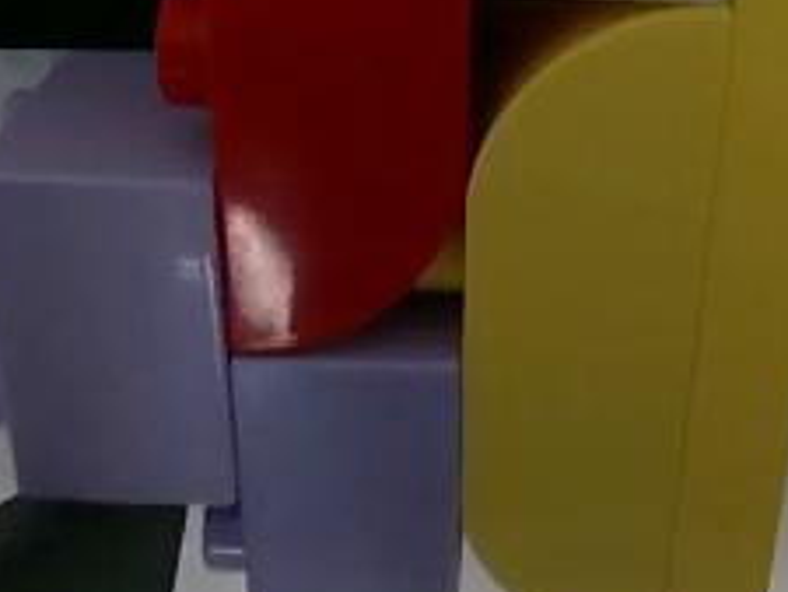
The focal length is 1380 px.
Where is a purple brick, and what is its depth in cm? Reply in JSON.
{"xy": [82, 225], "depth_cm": 10.8}
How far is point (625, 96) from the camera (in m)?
0.10
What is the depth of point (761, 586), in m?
0.13
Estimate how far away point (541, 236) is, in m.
0.11
